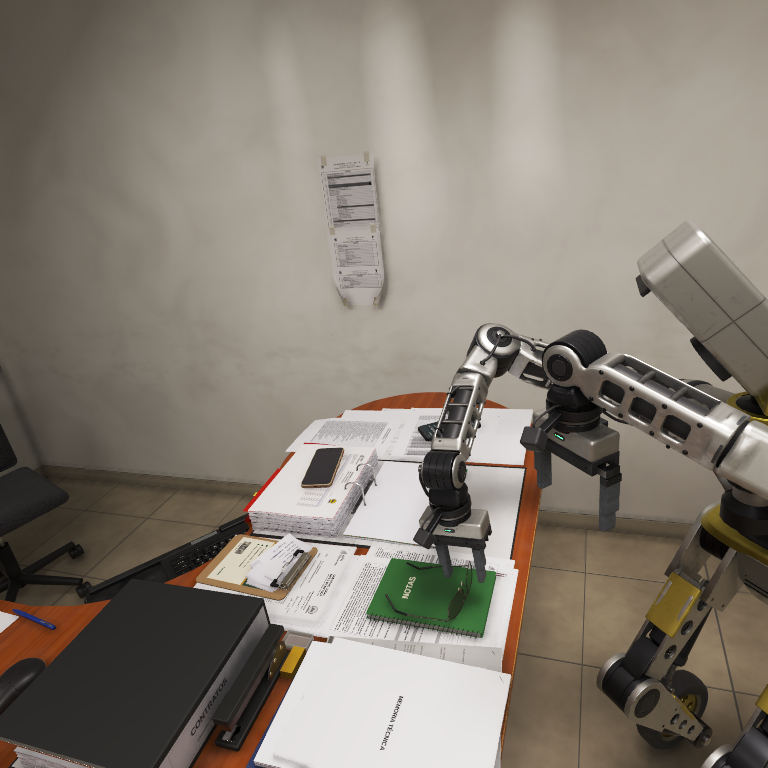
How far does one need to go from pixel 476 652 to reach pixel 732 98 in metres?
1.600

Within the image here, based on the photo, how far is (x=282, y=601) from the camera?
1.099 m

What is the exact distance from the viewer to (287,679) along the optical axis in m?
0.940

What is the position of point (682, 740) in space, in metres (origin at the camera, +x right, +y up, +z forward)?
(0.780, -0.932, 1.499)

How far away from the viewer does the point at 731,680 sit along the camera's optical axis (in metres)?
1.633

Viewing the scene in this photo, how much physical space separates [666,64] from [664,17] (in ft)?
0.377

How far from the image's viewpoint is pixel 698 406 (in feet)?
2.020

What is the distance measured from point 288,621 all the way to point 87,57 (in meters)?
2.196

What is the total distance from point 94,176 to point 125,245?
0.290 metres

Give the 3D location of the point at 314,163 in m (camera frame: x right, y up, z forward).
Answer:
(-0.247, 0.782, 2.035)

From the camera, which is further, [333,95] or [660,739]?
[333,95]

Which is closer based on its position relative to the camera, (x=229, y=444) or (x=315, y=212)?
(x=315, y=212)

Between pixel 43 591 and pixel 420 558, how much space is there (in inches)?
78.34

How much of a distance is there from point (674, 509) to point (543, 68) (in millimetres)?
1594

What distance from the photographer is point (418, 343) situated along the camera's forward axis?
2198mm

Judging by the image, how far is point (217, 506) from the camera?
2.790m

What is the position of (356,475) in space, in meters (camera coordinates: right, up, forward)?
(-0.066, -0.220, 1.377)

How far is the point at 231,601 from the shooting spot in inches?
39.57

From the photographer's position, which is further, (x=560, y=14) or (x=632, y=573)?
(x=632, y=573)

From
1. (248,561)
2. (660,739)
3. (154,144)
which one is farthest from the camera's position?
(154,144)

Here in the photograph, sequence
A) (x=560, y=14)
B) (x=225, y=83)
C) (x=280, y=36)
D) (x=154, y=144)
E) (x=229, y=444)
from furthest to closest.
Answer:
(x=229, y=444), (x=154, y=144), (x=225, y=83), (x=280, y=36), (x=560, y=14)

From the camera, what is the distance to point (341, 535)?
4.133 feet

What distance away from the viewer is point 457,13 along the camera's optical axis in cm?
170.3
